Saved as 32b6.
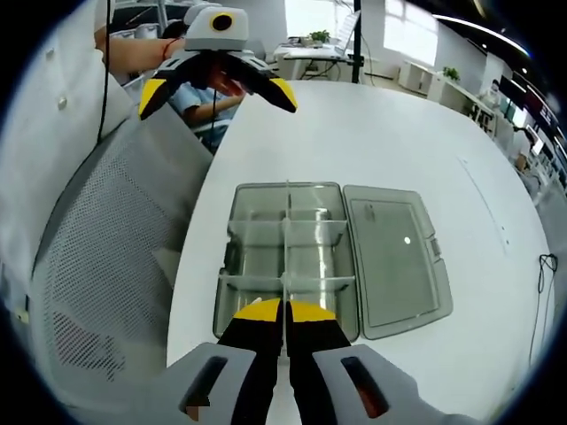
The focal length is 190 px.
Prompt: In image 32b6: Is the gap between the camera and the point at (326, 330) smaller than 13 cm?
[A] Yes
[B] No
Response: A

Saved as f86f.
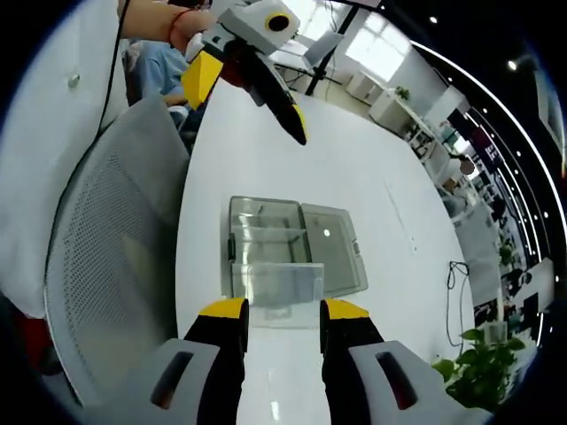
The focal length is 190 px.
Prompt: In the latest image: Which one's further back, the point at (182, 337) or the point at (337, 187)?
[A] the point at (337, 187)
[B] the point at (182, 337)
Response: A

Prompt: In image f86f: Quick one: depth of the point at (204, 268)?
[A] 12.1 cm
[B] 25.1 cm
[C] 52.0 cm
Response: B

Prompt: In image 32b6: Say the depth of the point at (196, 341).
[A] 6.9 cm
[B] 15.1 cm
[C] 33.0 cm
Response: B

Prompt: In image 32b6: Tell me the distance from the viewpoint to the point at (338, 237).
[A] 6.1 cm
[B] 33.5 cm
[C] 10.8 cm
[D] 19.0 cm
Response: D

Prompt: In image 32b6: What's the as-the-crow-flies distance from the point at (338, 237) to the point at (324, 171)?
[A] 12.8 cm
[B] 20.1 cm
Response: A

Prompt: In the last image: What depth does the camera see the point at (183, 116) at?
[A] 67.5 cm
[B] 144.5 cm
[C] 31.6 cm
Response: A

